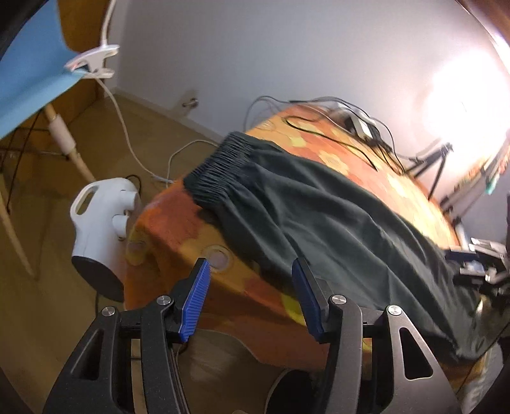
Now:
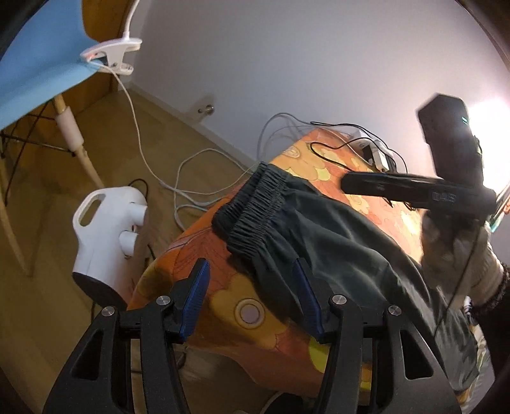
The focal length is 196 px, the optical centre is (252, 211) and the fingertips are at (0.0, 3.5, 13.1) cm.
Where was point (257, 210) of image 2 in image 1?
[221, 167]
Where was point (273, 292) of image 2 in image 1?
[237, 237]
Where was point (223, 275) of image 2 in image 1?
[192, 226]
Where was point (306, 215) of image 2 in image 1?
[270, 170]
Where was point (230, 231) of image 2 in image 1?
[194, 185]
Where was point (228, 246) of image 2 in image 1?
[194, 199]
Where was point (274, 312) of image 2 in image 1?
[241, 257]
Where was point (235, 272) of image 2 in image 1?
[204, 223]
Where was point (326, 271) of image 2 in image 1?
[294, 219]
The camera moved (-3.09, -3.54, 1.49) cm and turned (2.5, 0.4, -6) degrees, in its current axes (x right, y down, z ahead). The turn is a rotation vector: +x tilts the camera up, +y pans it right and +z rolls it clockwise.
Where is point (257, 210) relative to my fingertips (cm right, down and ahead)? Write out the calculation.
In image 1: (221, 167)
Lens distortion: small
With the camera's turn undone = (221, 167) rotated by (-2.5, -0.4, 6) degrees = (224, 173)
Parallax in y = 173 - 210 = -37 px
Pixels from centre = 173 - 211 = -38 px
Depth = (focal length × move down - pixels from centre × move ahead) / parallax = (196 × (-3.54) - (-38) × 1.49) / (-37) = (-693.84 - (-56.62)) / (-37) = -637.22 / (-37) = 17.2 cm
Right of the camera = (x - centre x) × depth / focal length = (257 - 252) × 17.2 / 196 = 0.4 cm
Down from the camera = (y - centre y) × depth / focal length = (210 - 211) × 17.2 / 196 = -0.1 cm
Offset = (right, down, depth) - fingertips = (0.4, -0.1, 17.2) - (0.0, 3.5, 13.1) = (0.4, -3.6, 4.1) cm
Between the fingers? no
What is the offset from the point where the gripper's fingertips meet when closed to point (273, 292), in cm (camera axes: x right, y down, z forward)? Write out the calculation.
In image 1: (237, 237)
Lens distortion: too large to triangulate
Depth by eye ≈ 13.9 cm
Right of the camera ≈ 1.6 cm
Down from the camera ≈ 6.1 cm
Offset = (right, down, depth) - fingertips = (1.6, 6.1, 13.9) - (0.0, 3.5, 13.1) = (1.6, 2.6, 0.8) cm
Between the fingers? no
